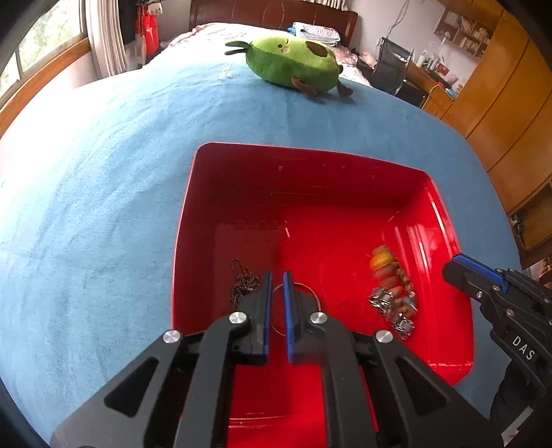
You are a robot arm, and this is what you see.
From where the camera sits, does the surface at (112, 212) lie nearer than the surface at (228, 72)?
Yep.
From where the camera sits, does the surface at (372, 304) lie nearer than the red bin seen at (186, 220)?
Nope.
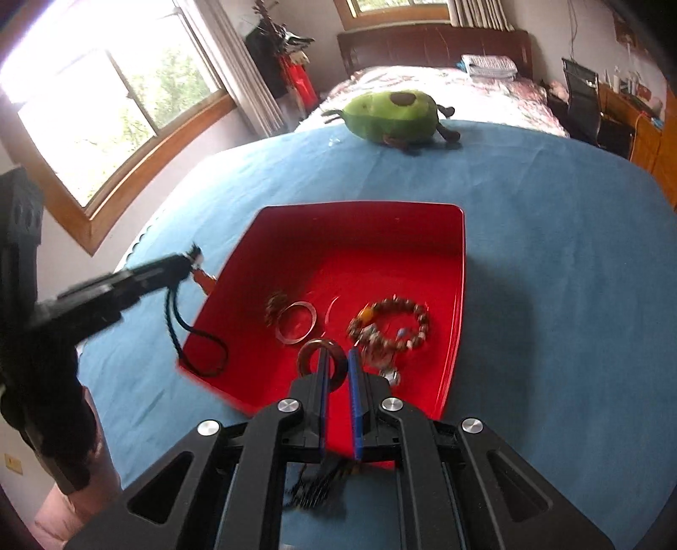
From where the camera sits, does the surface at (463, 402) lie nearer than the surface at (274, 81)?
Yep.
From where the camera sits, does the green plush toy seen at (394, 111) lie nearer than the surface at (487, 335)?
Nope.
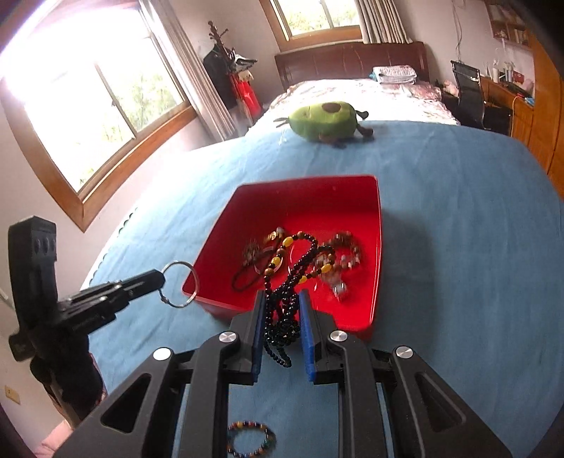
From where the camera sits, does the green avocado plush seen at (324, 121) lie nearer than the surface at (279, 221)?
Nope.
From where the camera sits, does the surface at (367, 385) lie nearer than the surface at (238, 62)?
Yep.
